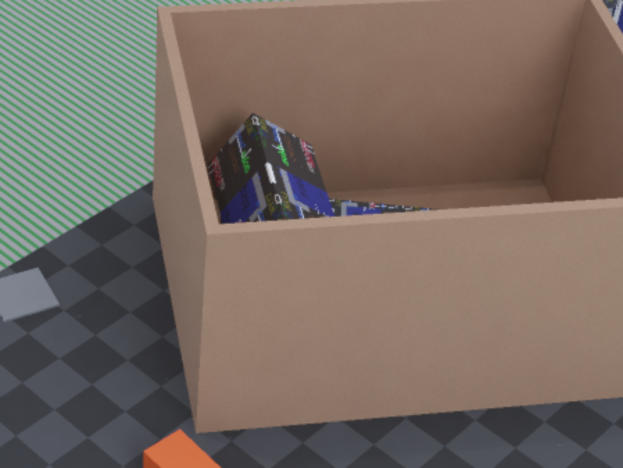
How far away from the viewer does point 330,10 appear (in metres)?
1.335

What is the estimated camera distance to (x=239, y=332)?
116.6 centimetres

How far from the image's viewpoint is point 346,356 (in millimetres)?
1208

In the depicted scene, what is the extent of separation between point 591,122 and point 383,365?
329 millimetres

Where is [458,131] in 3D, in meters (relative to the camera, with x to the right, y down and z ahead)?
(0.141, -0.099, 1.459)

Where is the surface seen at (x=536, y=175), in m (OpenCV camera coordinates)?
(0.224, -0.058, 1.519)

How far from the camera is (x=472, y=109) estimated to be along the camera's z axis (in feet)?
4.737

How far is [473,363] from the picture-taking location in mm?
1244

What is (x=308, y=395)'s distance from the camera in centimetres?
123.1

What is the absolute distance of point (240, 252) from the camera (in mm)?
1109

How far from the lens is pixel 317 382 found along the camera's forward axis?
122.3 cm

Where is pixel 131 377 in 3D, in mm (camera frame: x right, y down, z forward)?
(-154, 122, 1276)

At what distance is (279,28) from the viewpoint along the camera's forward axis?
1.337 m

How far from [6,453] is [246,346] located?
216 millimetres
